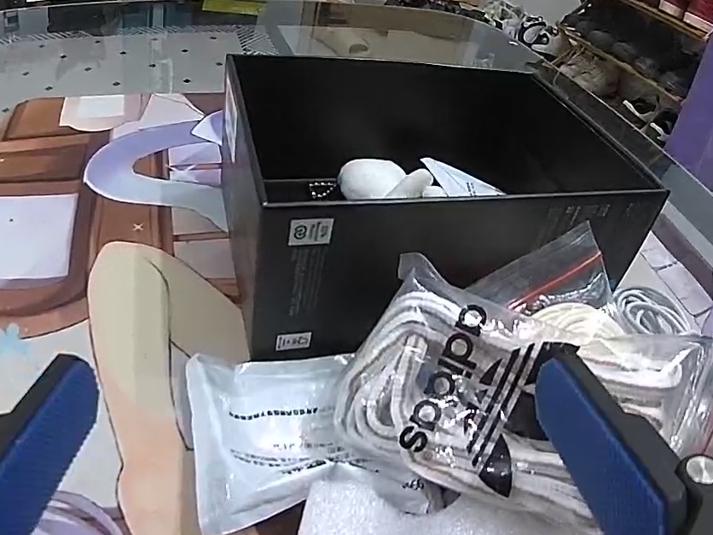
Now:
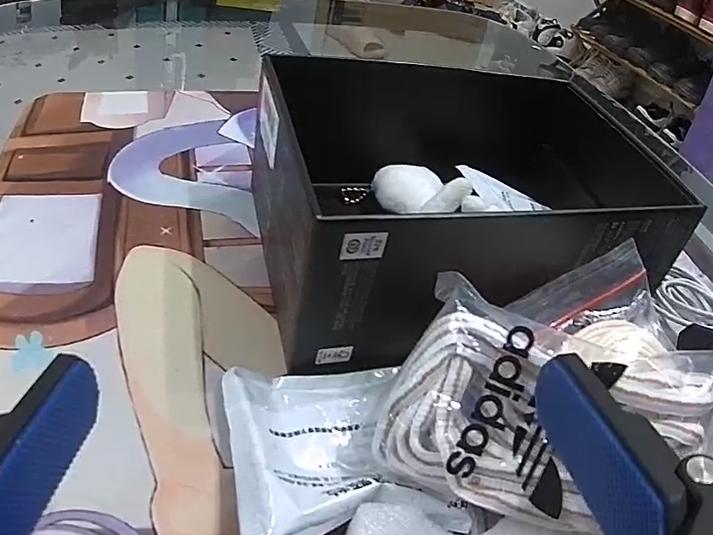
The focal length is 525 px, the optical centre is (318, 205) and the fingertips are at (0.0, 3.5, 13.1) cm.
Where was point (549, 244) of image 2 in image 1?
[504, 229]
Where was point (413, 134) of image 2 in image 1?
[377, 128]
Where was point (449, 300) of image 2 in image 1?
[407, 280]
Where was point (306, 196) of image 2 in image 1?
[255, 186]
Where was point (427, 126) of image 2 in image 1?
[390, 120]
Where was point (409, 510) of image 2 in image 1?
[362, 489]
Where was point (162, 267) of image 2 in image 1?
[133, 261]
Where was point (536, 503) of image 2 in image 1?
[487, 480]
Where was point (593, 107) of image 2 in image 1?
[556, 97]
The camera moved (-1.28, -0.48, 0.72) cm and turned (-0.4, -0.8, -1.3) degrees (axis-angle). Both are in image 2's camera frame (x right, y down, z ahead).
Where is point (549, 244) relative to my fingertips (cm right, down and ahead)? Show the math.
Match in image 1: (504, 229)
Lens distortion: too large to triangulate
Depth by eye ≈ 16.5 cm
Right of the camera ≈ 7.8 cm
Down from the camera ≈ 1.3 cm
From the fingertips = (right, down, depth) - fingertips = (7.8, 1.3, 16.5) - (0.0, 3.5, 13.1) = (7.8, -2.2, 3.4) cm
Between the fingers? no
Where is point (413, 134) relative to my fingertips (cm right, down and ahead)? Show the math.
Match in image 1: (377, 128)
Lens distortion: small
With the camera's turn undone = (377, 128) rotated by (0.4, 0.8, 1.3) degrees = (386, 126)
Parallax in x = 386 - 413 = -27 px
Pixels from centre = 386 - 318 = 68 px
Depth = (focal length * move right - pixels from centre * move ahead) / parallax = (525 * (-1.28) - 68 * 0.72) / (-27) = (-672 - 48.96) / (-27) = -720.96 / (-27) = 26.7 cm
Right of the camera = (x - centre x) * depth / focal length = (413 - 318) * 26.7 / 525 = 4.8 cm
Down from the camera = (y - centre y) * depth / focal length = (134 - 205) * 26.7 / 525 = -3.6 cm
From the fingertips = (right, down, depth) - fingertips = (4.8, -3.6, 26.7) - (0.0, 3.5, 13.1) = (4.8, -7.1, 13.6) cm
Between the fingers? no
